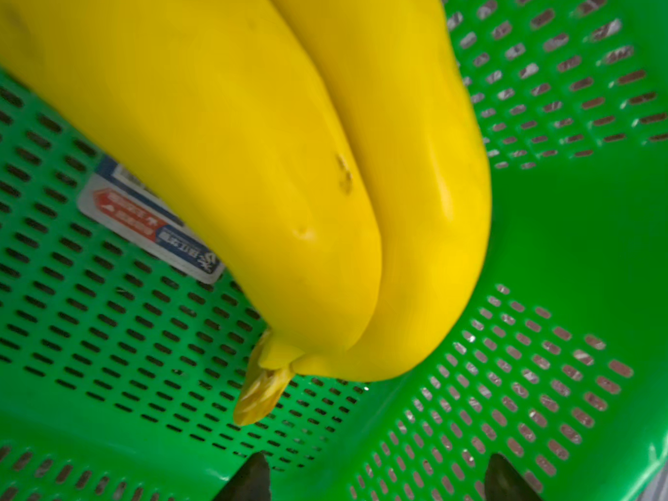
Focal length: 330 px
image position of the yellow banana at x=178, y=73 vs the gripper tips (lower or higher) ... Higher
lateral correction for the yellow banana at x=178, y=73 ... Left
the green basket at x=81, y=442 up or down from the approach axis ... Down
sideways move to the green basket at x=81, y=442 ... 13.1 cm left
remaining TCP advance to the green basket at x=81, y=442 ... 3.6 cm
